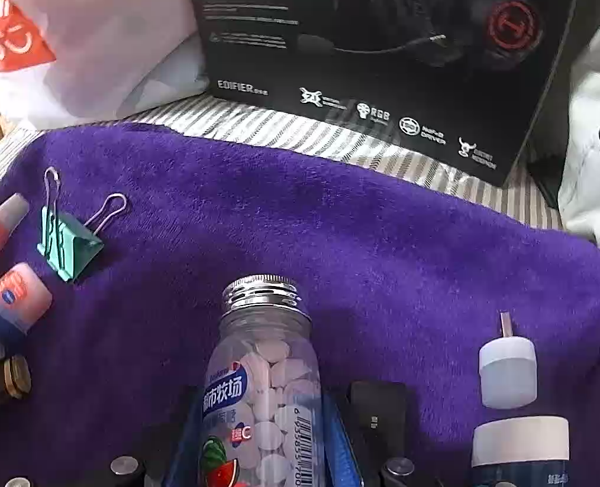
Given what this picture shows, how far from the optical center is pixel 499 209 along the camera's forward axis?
0.186 metres

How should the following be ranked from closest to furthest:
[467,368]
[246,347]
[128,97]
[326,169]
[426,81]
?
[246,347] < [467,368] < [326,169] < [426,81] < [128,97]

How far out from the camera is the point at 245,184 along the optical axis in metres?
0.164

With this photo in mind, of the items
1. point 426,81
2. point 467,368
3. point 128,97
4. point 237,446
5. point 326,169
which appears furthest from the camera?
point 128,97

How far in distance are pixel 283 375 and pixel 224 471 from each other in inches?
1.23

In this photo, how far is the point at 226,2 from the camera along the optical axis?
0.607 feet

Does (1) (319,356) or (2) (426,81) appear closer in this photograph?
(1) (319,356)

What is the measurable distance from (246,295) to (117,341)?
6.8 centimetres

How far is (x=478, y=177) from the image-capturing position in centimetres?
20.2

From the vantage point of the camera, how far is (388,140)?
217 mm

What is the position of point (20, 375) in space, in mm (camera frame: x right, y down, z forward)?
(-122, 53, 117)

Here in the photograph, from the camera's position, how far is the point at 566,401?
0.358 ft

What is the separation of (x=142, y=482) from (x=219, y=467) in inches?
0.83

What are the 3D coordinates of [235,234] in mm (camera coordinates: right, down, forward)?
(-29, -5, 167)

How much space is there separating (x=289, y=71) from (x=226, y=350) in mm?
177

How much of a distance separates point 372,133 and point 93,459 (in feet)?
0.746

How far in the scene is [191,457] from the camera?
84mm

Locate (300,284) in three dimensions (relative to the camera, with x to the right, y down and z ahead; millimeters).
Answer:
(0, 17, 151)

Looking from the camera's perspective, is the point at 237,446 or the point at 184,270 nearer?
the point at 237,446

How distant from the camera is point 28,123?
0.257 m

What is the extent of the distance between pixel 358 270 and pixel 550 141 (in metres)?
0.159

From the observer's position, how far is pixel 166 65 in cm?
23.0

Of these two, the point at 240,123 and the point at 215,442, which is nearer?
the point at 215,442
